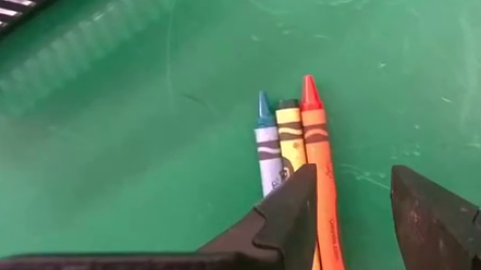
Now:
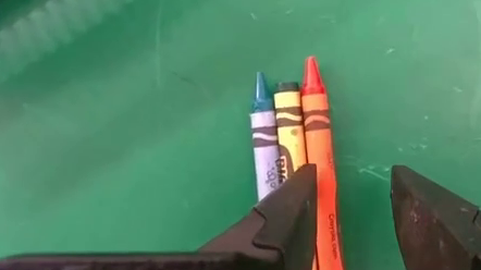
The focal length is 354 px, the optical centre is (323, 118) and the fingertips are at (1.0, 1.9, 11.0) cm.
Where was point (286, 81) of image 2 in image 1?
[286, 98]
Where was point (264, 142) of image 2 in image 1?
[269, 155]
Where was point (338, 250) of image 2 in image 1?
[340, 252]
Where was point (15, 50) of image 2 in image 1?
[39, 78]
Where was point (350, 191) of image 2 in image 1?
[349, 197]
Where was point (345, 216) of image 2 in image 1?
[345, 220]
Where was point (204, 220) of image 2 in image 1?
[215, 228]
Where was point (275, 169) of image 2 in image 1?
[279, 179]
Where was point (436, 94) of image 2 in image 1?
[427, 104]
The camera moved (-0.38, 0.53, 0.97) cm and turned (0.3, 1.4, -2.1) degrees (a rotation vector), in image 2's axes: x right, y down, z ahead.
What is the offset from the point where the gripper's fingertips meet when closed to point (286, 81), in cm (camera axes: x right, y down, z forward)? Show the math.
In image 1: (286, 98)
Lens distortion: small
With the camera's turn undone = (286, 98) rotated by (-0.3, -1.4, 2.1) degrees = (278, 98)
Parallax in y = 98 - 81 = 17 px
Pixels from centre = 98 - 118 = -20 px
Depth = (focal length * move down - pixels from centre * move ahead) / parallax = (354 * 0.53 - (-20) * 0.97) / 17 = (187.62 - (-19.4)) / 17 = 207.02 / 17 = 12.2 cm
Right of the camera = (x - centre x) * depth / focal length = (286 - 323) * 12.2 / 354 = -1.3 cm
Down from the camera = (y - centre y) * depth / focal length = (81 - 118) * 12.2 / 354 = -1.3 cm
Offset = (right, down, depth) - fingertips = (-1.3, -1.3, 12.2) - (1.0, 1.9, 11.0) = (-2.3, -3.2, 1.2) cm
Would closing now pinch that exact spot? no
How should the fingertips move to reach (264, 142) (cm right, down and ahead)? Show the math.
In image 1: (269, 155)
Lens distortion: small
With the camera's turn undone = (269, 155) rotated by (-0.3, -1.4, 2.1) degrees = (259, 155)
Parallax in y = 155 - 142 = 13 px
Pixels from centre = 155 - 118 = 37 px
Depth = (focal length * move down - pixels from centre * move ahead) / parallax = (354 * 0.53 - 37 * 0.97) / 13 = (187.62 - 35.89) / 13 = 151.73 / 13 = 11.7 cm
Right of the camera = (x - centre x) * depth / focal length = (264 - 323) * 11.7 / 354 = -1.9 cm
Down from the camera = (y - centre y) * depth / focal length = (142 - 118) * 11.7 / 354 = 0.8 cm
Offset = (right, down, depth) - fingertips = (-1.9, 0.8, 11.7) - (1.0, 1.9, 11.0) = (-2.9, -1.1, 0.7) cm
Would closing now pinch that exact spot? maybe
